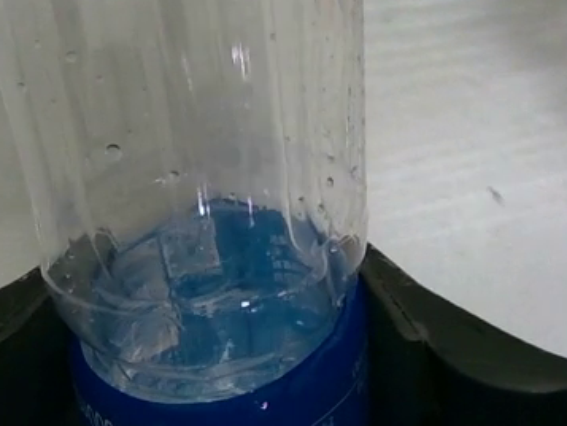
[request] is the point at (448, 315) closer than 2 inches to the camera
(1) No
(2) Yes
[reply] (1) No
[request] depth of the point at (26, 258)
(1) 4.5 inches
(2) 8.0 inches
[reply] (2) 8.0 inches
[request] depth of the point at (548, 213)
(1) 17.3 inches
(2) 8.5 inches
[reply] (2) 8.5 inches
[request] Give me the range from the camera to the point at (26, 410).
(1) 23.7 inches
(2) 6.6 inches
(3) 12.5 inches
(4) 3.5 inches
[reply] (4) 3.5 inches
